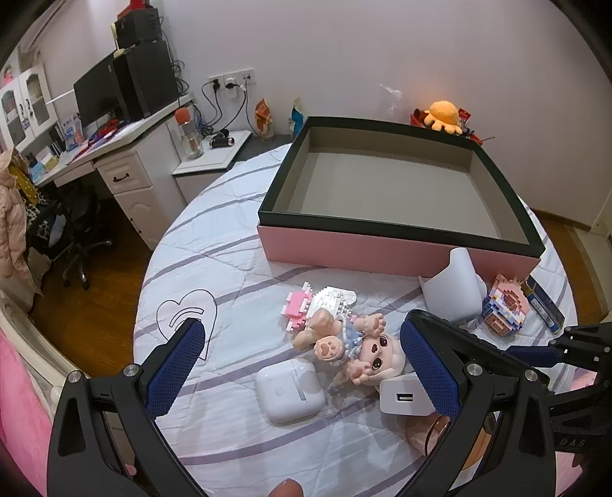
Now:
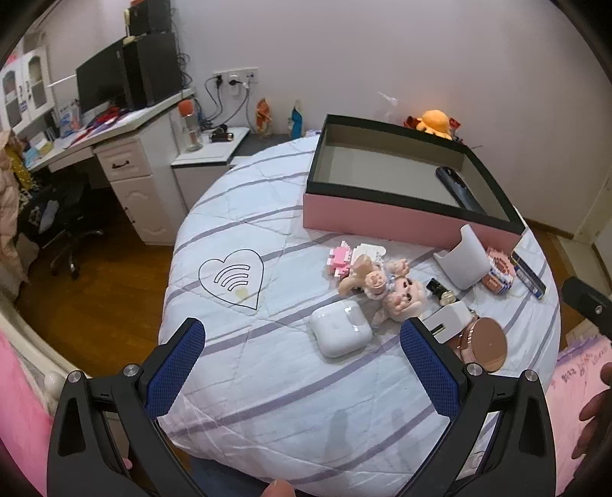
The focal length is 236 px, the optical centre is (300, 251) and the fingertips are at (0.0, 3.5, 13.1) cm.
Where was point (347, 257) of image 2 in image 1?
[305, 306]
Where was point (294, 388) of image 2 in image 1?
[235, 448]
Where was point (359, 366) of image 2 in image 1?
[308, 432]
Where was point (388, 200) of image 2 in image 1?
[361, 229]
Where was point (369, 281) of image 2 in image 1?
[319, 350]
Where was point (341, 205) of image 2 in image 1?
[304, 237]
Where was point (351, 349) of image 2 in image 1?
[298, 416]
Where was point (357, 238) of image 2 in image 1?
[328, 273]
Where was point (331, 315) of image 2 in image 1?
[275, 379]
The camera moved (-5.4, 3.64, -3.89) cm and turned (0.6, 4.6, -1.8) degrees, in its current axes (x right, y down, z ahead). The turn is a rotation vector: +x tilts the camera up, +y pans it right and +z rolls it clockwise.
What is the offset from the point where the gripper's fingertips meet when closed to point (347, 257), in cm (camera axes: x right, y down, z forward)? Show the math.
In image 1: (305, 306)
Lens distortion: small
Corrected for the turn = (305, 306) rotated by (-0.6, -4.6, 1.8) degrees = (284, 309)
Shift in x = 284 - 347 = -63 px
Pixels from centre = 284 - 300 = -16 px
Depth = (focal length * move right - pixels from centre * move ahead) / shift = (236 * (-5.4) - (-16) * (-3.89)) / (-63) = (-1274.4 - 62.24) / (-63) = -1336.64 / (-63) = 21.2 cm
Right of the camera = (x - centre x) * depth / focal length = (347 - 300) * 21.2 / 236 = 4.2 cm
Down from the camera = (y - centre y) * depth / focal length = (257 - 251) * 21.2 / 236 = 0.5 cm
Offset = (right, down, depth) - fingertips = (4.2, 0.5, 21.2) - (0.0, 3.5, 13.1) = (4.2, -3.0, 8.1) cm
Would the fingertips close on that exact spot? no
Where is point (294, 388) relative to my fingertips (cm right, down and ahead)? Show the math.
In image 1: (235, 448)
Lens distortion: too large to triangulate
Estimated depth ≈ 15.1 cm
Right of the camera ≈ -0.4 cm
Down from the camera ≈ 10.0 cm
Offset = (right, down, depth) - fingertips = (-0.4, 10.0, 15.1) - (0.0, 3.5, 13.1) = (-0.4, 6.5, 2.0) cm
Would the fingertips close on that exact spot? no
